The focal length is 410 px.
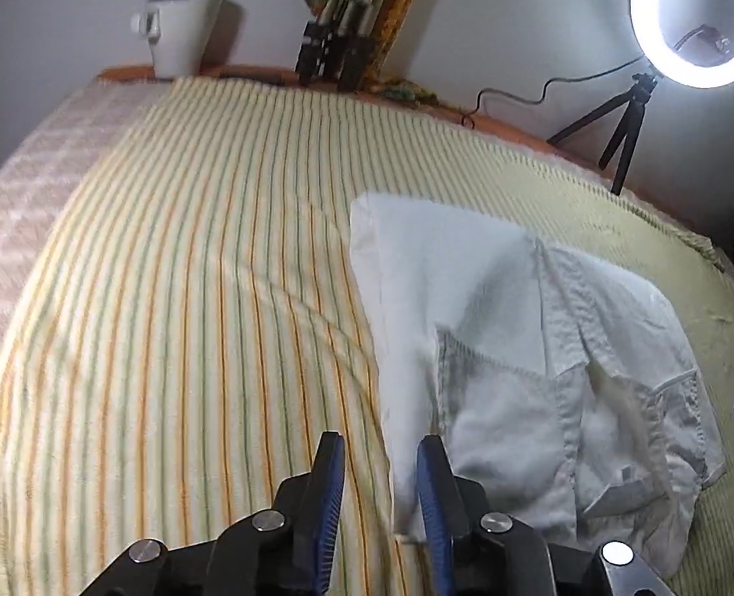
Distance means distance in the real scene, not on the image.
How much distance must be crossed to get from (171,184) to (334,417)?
18.9 cm

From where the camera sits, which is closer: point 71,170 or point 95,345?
point 95,345

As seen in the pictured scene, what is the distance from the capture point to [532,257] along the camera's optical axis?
0.222 m

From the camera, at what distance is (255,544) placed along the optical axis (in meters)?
0.064

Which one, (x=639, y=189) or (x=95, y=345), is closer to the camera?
(x=95, y=345)

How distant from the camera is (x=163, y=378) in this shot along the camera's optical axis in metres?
0.157

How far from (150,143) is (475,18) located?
0.411 m

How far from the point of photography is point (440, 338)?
6.35 inches

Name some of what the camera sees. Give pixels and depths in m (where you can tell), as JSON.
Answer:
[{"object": "white mug", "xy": [178, 35], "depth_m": 0.321}, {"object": "striped bedspread", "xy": [184, 342], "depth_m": 0.171}, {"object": "lit ring light", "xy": [701, 8]}, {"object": "small white shirt", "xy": [535, 356], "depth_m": 0.176}]

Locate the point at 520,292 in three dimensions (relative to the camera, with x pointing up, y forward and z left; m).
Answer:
(0.004, 0.201, -0.080)

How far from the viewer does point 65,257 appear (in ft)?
0.596

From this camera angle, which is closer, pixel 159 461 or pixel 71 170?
pixel 159 461

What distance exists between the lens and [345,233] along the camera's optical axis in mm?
255

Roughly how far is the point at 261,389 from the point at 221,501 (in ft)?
0.173

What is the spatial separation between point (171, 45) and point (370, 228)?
1.089ft

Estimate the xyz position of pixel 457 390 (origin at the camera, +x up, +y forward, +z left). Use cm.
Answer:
(-3.6, 15.3, -3.5)

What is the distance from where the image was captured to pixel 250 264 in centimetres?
21.4

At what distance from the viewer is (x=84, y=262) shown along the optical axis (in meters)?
0.183
